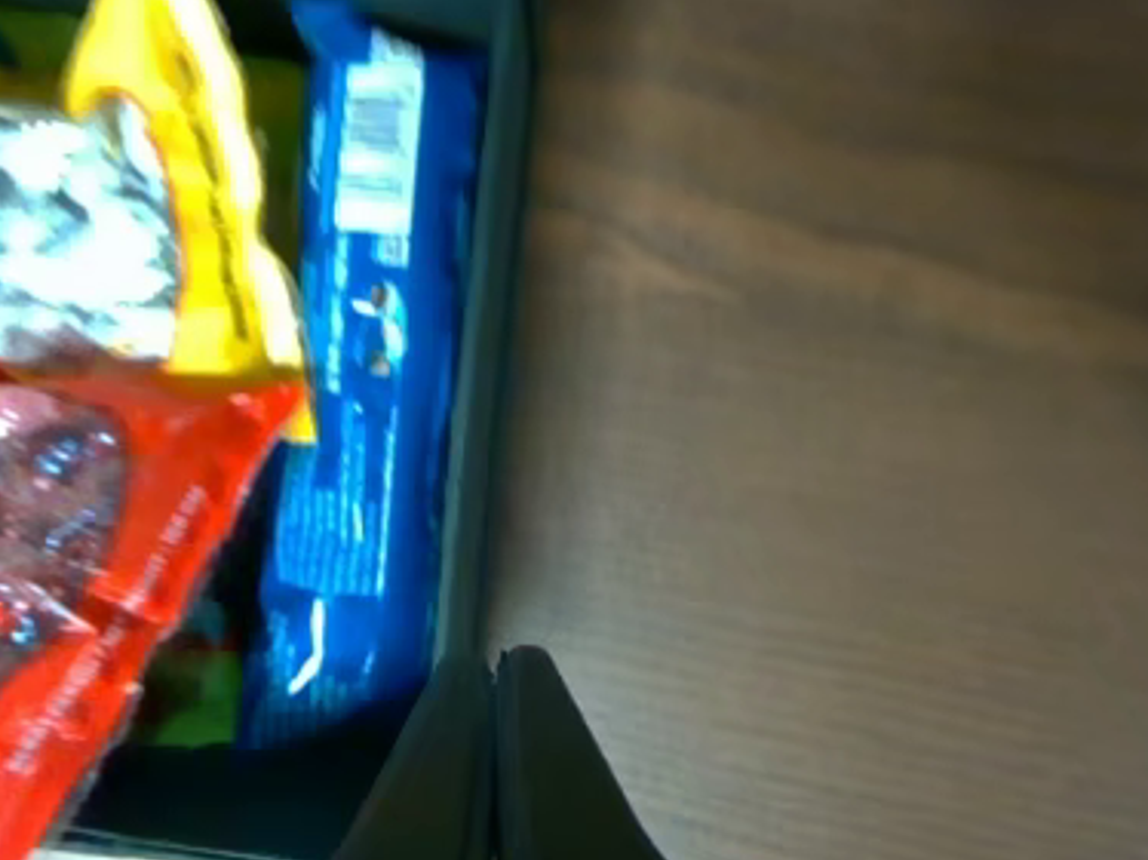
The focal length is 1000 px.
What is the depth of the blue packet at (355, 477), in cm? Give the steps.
Real size: about 15.5 cm
Edge pixels: (338, 720), (388, 34)
Size in the image = sqrt((388 - 338)^2 + (720 - 34)^2) = 688 px
Distance from the camera = focal length * real size / size in the image = 1000 * 15.5 / 688 = 22.5 cm
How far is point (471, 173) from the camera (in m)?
0.23
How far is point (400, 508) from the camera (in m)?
0.22
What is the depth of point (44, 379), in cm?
21.7
